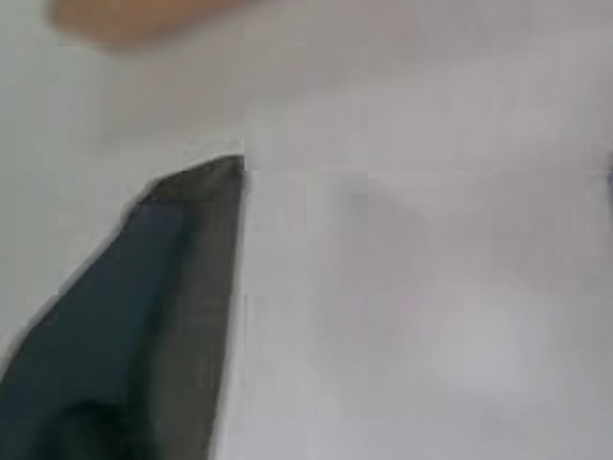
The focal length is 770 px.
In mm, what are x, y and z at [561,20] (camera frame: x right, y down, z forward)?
(38, -32, 110)

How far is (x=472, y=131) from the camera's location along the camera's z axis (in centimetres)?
12.0

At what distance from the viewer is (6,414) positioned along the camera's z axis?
0.067m

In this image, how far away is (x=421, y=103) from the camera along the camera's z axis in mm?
128

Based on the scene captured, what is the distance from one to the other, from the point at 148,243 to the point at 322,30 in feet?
0.290

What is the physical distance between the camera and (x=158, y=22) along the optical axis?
0.627 ft

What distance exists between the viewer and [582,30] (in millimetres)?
108

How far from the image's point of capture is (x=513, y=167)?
0.114 metres

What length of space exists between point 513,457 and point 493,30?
6.5 centimetres

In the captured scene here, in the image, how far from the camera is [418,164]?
12.6 centimetres

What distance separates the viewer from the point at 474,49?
0.122m

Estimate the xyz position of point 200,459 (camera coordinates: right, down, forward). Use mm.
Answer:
(-11, 23, 81)

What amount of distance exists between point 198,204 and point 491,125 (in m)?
0.055

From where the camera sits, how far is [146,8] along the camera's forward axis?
0.185 metres

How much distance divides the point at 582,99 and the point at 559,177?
0.012m

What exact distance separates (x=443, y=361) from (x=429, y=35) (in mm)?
55

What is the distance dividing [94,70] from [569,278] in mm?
166

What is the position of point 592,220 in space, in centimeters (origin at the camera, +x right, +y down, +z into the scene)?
(4.0, -0.1, 10.4)
